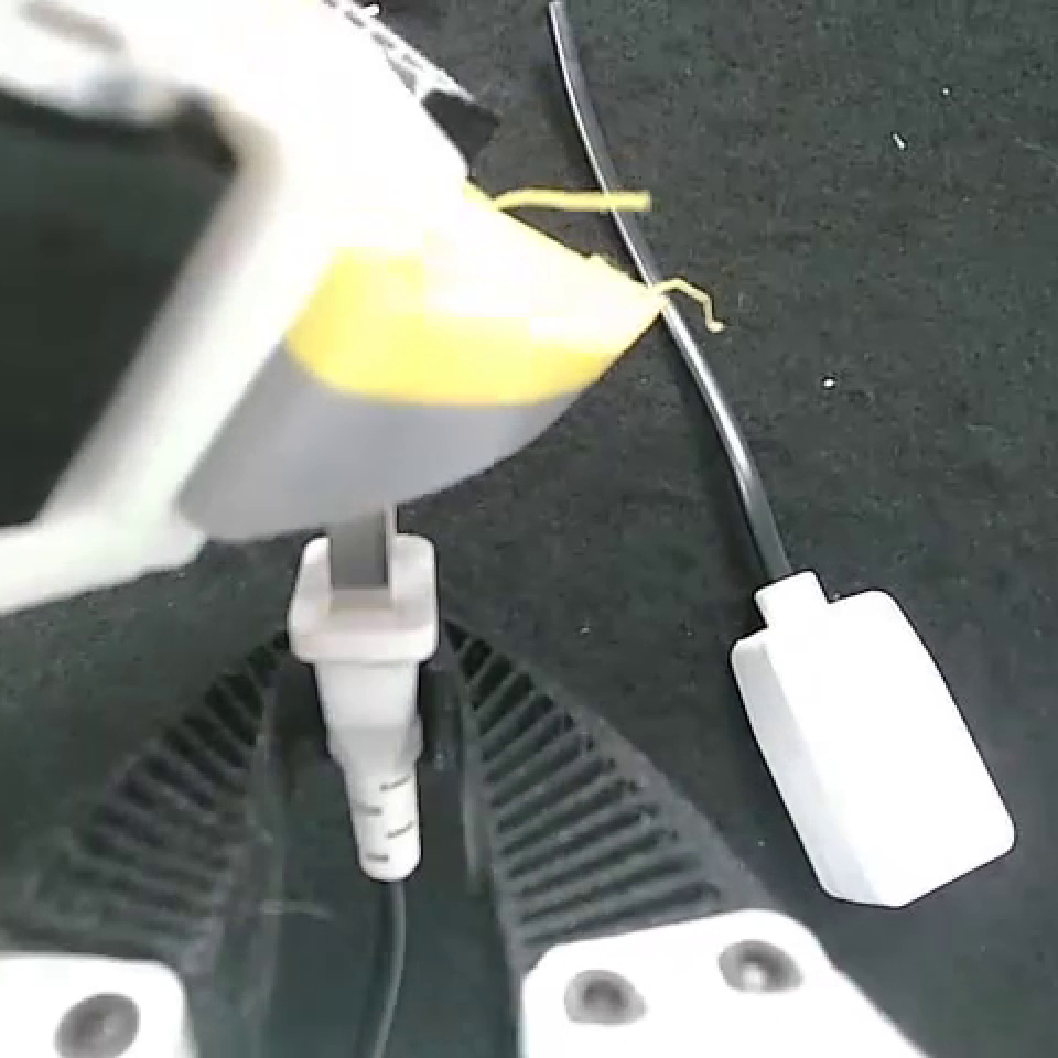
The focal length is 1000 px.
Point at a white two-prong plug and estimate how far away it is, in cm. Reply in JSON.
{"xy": [360, 627], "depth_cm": 10.9}
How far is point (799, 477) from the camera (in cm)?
20.2
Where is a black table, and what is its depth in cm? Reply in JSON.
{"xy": [990, 263], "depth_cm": 22.2}
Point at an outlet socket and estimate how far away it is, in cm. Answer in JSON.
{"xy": [873, 750], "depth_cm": 16.8}
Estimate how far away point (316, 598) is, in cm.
11.4
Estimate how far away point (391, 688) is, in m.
0.113
